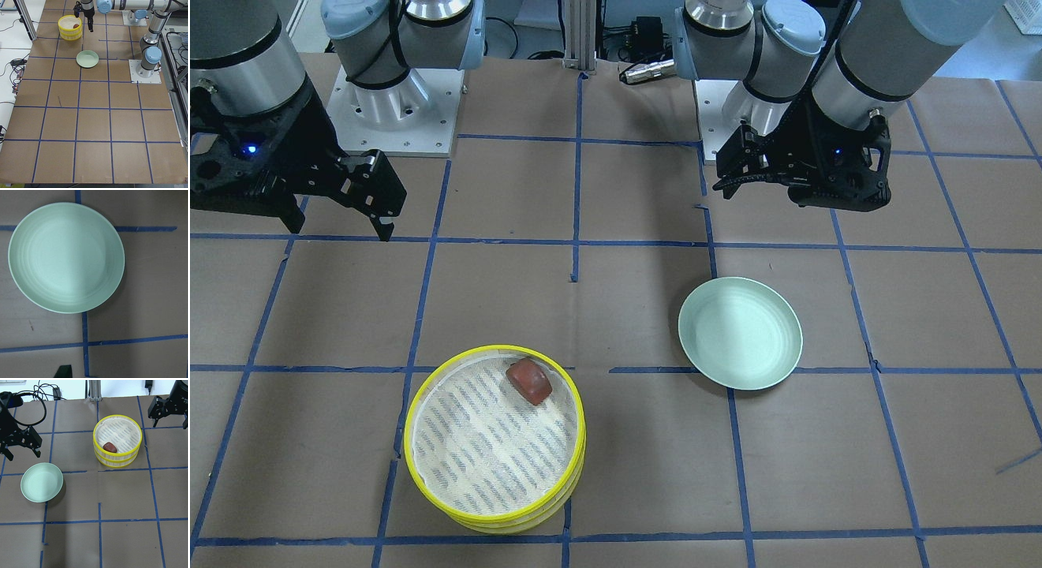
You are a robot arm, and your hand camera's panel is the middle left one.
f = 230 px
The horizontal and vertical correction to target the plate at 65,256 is 12.1 centimeters left and 8.4 centimeters up.
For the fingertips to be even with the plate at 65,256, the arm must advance 27.7 centimeters.
